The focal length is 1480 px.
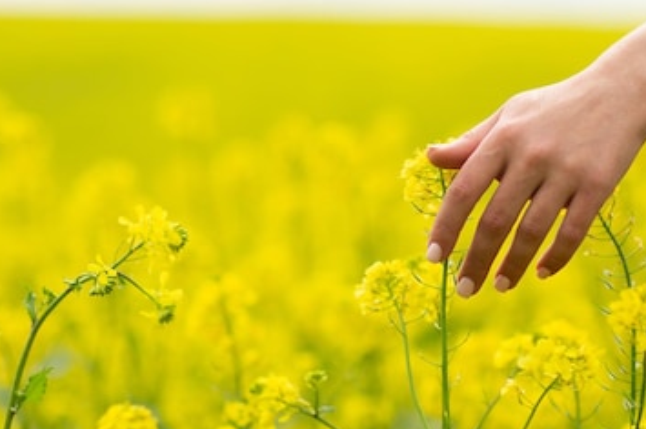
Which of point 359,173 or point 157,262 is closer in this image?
point 157,262

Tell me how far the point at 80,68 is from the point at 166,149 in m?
5.84

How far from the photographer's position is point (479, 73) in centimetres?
1800

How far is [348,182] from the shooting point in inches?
207

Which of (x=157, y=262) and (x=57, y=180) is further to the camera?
(x=57, y=180)

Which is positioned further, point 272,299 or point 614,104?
point 272,299

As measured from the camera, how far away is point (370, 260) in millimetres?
5027

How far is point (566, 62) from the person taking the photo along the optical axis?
18.1 metres

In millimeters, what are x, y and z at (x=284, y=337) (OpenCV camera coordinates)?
(-129, 414, 4989)

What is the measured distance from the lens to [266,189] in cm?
687

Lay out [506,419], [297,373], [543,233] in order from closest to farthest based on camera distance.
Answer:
[543,233] < [506,419] < [297,373]

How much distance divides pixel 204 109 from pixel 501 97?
402 inches

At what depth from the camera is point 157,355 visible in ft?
14.2

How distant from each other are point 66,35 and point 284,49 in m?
3.42

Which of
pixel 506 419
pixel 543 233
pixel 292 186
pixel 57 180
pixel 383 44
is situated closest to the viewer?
pixel 543 233

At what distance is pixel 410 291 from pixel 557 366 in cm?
26

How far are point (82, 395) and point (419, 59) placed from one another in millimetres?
14734

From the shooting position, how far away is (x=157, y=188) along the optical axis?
34.0 ft

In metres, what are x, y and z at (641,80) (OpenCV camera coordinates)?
(0.45, -0.19, 2.07)

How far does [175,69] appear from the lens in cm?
1867

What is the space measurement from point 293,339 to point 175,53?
49.4 ft

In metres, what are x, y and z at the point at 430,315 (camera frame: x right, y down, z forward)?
(0.17, 0.16, 2.35)

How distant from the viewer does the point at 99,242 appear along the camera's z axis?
495 centimetres
